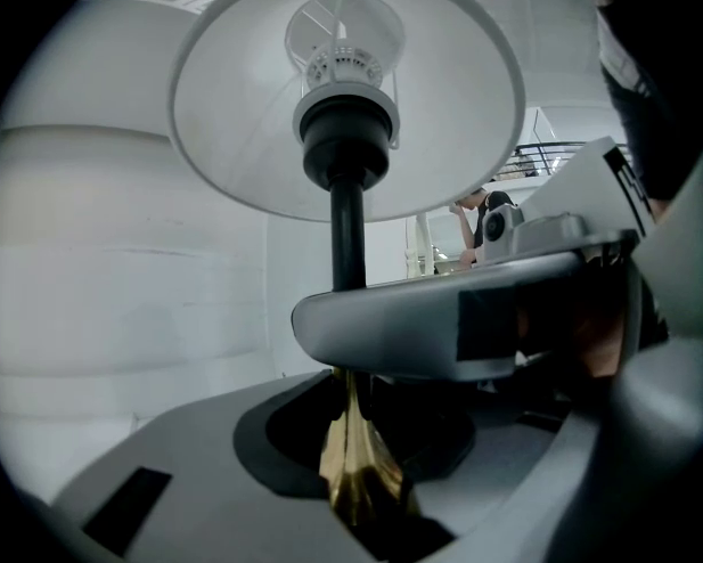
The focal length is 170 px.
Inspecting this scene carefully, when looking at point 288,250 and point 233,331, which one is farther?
point 288,250

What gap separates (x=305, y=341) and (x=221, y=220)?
14.04 inches

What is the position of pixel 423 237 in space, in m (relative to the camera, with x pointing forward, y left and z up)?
(1.457, -0.647, 0.396)

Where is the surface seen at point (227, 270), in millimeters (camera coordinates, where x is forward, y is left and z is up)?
(295, 246, 22)

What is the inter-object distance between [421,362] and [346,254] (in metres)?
0.06

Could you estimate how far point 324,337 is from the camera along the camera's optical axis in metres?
0.06

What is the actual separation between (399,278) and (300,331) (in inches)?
36.18

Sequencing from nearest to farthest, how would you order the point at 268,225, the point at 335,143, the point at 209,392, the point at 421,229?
the point at 335,143 < the point at 209,392 < the point at 268,225 < the point at 421,229

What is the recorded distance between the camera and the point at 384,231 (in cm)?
82.3

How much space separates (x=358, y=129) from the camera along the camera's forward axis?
0.08 meters

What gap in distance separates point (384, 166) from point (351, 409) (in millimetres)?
145

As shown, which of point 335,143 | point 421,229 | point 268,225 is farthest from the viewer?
point 421,229

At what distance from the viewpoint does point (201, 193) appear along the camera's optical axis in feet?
0.82

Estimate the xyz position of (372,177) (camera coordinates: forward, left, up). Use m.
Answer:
(0.092, -0.012, 0.062)

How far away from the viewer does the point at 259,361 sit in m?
0.33

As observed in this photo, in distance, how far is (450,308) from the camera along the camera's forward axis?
41 mm

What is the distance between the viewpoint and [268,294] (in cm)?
36.0

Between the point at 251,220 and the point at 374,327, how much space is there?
0.39 meters

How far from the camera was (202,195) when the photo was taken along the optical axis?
0.826 ft

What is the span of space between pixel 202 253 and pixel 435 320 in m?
0.38

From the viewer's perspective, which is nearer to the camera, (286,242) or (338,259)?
(338,259)

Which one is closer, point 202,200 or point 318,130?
point 318,130

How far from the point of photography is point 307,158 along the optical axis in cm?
8.4
